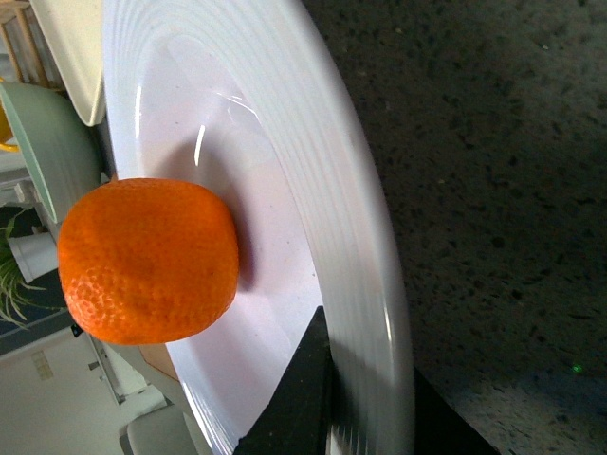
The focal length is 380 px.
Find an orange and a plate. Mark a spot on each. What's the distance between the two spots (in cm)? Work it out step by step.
Orange: pixel (148, 248), depth ≈ 13.0 cm
Plate: pixel (229, 101), depth ≈ 13.1 cm
Offset across the image ≈ 5.8 cm
Depth offset = 13.1 − 13.0 = 0.1 cm
Straight-line distance = √(offset across the image² + depth offset²) = √(5.8² + 0.1²) = 5.8 cm
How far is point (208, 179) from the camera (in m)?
0.169
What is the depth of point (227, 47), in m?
0.080
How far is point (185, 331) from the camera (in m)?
0.140
